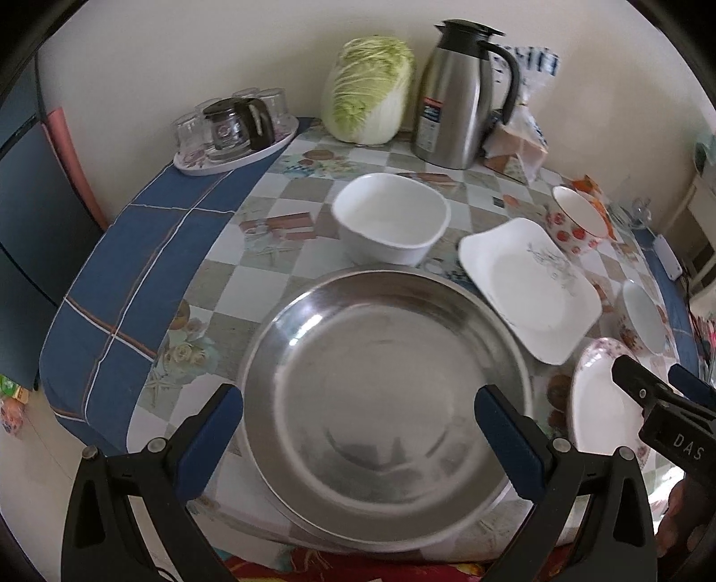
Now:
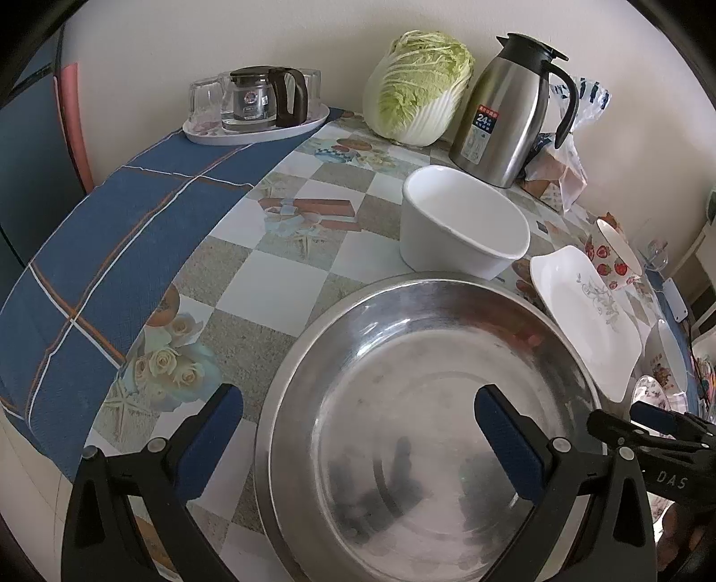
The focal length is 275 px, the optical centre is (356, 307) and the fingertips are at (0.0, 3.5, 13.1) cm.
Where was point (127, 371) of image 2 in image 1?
[159, 362]
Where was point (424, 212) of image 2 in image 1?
[344, 224]
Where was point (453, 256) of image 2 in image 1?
[373, 252]
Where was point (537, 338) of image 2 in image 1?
[459, 310]
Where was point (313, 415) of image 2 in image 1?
[274, 378]
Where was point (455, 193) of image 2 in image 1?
[380, 198]
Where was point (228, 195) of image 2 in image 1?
[216, 223]
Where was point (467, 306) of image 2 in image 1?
[392, 288]
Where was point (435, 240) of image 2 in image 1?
[357, 242]
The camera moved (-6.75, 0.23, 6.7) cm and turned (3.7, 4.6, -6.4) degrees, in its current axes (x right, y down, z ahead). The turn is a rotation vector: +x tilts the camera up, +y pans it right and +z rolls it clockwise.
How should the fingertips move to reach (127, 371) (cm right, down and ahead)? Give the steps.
Match in image 1: (159, 362)
Lens distortion: too large to triangulate
Depth by eye ≈ 13.6 cm
Right of the camera ≈ -15.8 cm
Down from the camera ≈ 4.4 cm
From the fingertips = (right, down, depth) − fingertips = (-15.8, 4.4, 13.6) − (0.0, 3.5, 13.1) = (-15.8, 0.9, 0.5) cm
Between the fingers? no
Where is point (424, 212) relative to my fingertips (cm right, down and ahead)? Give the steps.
Match in image 1: (344, 224)
Lens distortion: small
Without the rotation = (344, 224) rotated by (-3.7, -4.6, 6.4) degrees = (330, 241)
Disparity in x = 330 − 424 = -94 px
Pixels from centre = 330 − 356 = -26 px
Depth = (focal length × move right − pixels from centre × move ahead) ÷ disparity = (275 × (-6.75) − (-26) × 6.7) ÷ (-94) = (-1856.25 − (-174.2)) ÷ (-94) = -1682.05 ÷ (-94) = 17.9 cm
Right of the camera ≈ 4.7 cm
Down from the camera ≈ -6.7 cm
From the fingertips = (right, down, depth) − fingertips = (4.7, -6.7, 17.9) − (0.0, 3.5, 13.1) = (4.7, -10.2, 4.8) cm
Between the fingers? no
